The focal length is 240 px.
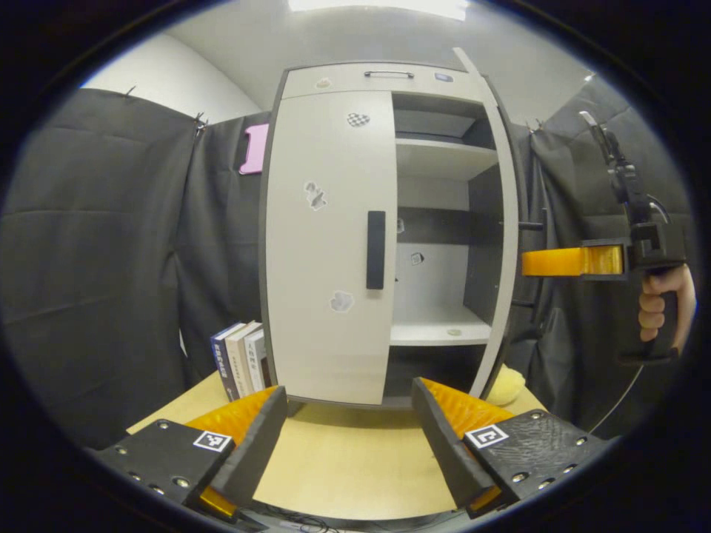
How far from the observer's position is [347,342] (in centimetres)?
46.7

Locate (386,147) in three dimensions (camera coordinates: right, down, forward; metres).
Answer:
(0.064, -0.265, 0.409)

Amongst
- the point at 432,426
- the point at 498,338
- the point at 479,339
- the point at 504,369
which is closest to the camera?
the point at 432,426

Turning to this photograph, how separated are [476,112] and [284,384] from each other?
93.6cm

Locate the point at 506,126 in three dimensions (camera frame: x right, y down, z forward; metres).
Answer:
(0.342, -0.352, 0.354)

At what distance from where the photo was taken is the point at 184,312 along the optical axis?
90.3cm

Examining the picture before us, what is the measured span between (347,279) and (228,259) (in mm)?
762

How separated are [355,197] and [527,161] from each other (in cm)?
79.7

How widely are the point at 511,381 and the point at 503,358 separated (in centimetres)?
22.9

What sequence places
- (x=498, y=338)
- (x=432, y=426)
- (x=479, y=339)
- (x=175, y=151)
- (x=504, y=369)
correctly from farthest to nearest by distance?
1. (x=175, y=151)
2. (x=504, y=369)
3. (x=479, y=339)
4. (x=498, y=338)
5. (x=432, y=426)

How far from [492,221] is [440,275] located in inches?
11.07

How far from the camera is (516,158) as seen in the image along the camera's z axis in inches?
14.36

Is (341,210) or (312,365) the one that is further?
(312,365)

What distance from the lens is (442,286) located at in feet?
2.473

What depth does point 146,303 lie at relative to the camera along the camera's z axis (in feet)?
2.256

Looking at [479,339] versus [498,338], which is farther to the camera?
[479,339]

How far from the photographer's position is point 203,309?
0.949 metres

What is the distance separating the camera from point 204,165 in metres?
0.919

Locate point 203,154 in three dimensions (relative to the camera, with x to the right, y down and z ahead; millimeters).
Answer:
(-786, -673, 914)

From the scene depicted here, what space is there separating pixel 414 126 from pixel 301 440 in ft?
3.549

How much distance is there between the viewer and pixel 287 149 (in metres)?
0.430

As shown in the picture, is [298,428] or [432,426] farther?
[298,428]

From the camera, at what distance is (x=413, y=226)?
726 millimetres
